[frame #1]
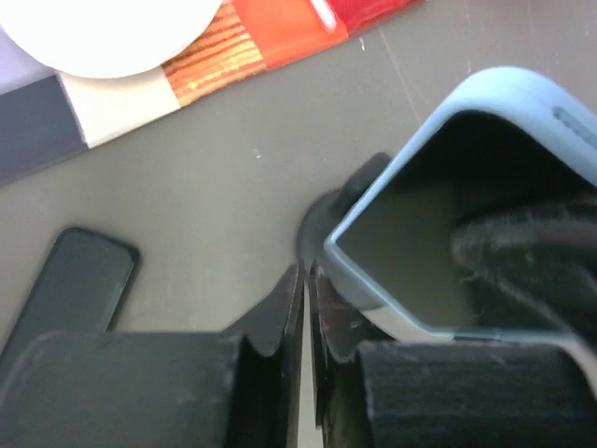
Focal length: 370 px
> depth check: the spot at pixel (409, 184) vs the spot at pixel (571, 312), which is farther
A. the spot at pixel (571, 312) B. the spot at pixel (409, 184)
B. the spot at pixel (409, 184)
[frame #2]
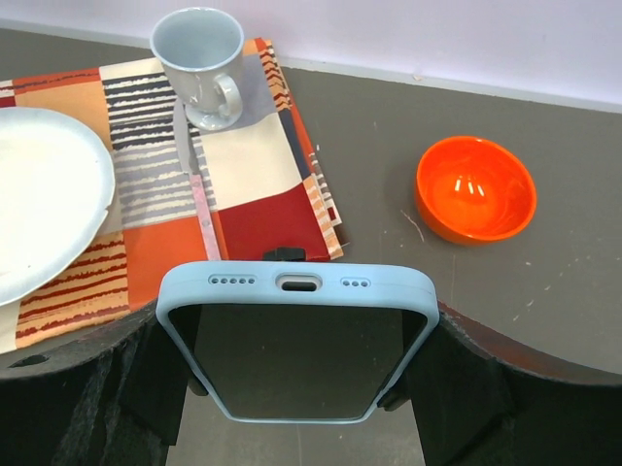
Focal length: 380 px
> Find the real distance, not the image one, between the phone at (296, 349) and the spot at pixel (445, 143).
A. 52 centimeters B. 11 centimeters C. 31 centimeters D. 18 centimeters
C. 31 centimeters
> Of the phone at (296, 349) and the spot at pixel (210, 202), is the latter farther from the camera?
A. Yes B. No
A. Yes
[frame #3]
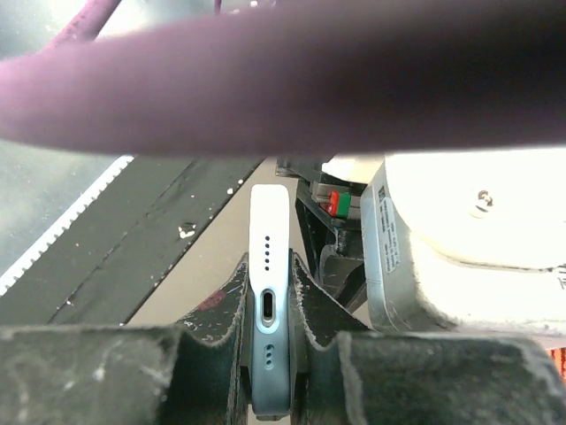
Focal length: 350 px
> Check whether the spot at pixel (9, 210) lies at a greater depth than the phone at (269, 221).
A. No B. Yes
B. Yes
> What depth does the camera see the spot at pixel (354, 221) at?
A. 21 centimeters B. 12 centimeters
B. 12 centimeters
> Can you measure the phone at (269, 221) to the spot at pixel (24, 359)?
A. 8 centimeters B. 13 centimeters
A. 8 centimeters
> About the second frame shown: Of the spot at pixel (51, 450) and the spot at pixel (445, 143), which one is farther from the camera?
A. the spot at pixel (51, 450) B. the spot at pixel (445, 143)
B. the spot at pixel (445, 143)
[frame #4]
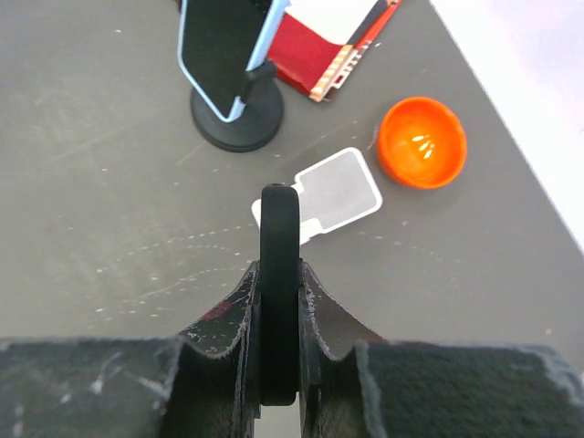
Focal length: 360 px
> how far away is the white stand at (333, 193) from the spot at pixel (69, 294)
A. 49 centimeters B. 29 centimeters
B. 29 centimeters
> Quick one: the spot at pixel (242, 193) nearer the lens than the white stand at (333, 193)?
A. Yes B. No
B. No
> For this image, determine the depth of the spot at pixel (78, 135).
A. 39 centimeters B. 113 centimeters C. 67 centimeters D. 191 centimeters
A. 39 centimeters
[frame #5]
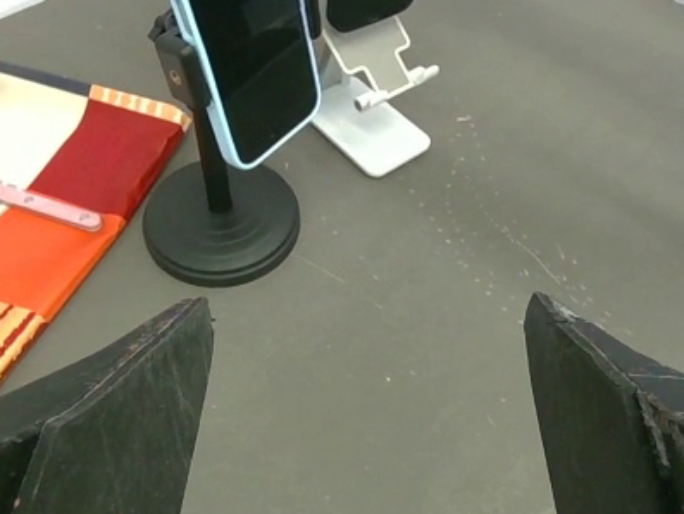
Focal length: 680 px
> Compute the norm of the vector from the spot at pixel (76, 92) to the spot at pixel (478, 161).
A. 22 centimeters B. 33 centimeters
B. 33 centimeters
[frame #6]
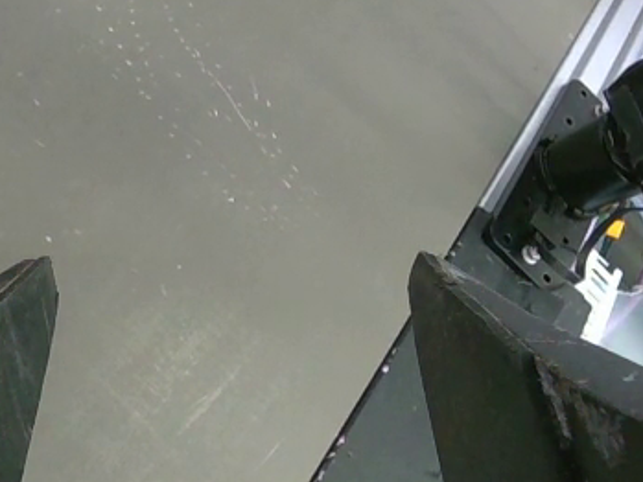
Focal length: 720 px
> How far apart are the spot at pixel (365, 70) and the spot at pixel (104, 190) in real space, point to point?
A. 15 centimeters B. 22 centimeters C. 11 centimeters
B. 22 centimeters
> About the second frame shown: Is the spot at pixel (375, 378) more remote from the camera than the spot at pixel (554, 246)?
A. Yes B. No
B. No
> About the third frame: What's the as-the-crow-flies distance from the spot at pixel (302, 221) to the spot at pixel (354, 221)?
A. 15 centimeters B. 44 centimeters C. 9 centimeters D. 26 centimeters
C. 9 centimeters
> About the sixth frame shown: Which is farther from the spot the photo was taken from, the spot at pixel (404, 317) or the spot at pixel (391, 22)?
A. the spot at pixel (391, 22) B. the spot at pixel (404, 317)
A. the spot at pixel (391, 22)
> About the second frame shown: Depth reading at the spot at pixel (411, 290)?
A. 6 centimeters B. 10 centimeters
B. 10 centimeters
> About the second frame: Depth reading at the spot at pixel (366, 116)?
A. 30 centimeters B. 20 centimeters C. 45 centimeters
C. 45 centimeters
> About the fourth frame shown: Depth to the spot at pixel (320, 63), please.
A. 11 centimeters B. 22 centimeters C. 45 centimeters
C. 45 centimeters
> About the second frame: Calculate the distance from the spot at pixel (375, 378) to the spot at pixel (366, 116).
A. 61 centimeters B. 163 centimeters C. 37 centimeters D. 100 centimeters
C. 37 centimeters
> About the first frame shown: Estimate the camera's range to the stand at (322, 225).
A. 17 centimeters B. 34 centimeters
B. 34 centimeters
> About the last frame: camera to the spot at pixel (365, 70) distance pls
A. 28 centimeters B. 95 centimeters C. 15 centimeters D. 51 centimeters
D. 51 centimeters
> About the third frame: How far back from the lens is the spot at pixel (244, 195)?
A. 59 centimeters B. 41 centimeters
B. 41 centimeters
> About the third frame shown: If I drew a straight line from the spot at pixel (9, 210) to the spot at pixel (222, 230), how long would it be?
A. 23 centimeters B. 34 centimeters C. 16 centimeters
A. 23 centimeters
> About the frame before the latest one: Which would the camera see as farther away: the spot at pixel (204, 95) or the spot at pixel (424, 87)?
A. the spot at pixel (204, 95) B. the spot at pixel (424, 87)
B. the spot at pixel (424, 87)
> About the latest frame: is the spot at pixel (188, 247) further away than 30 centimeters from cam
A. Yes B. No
A. Yes
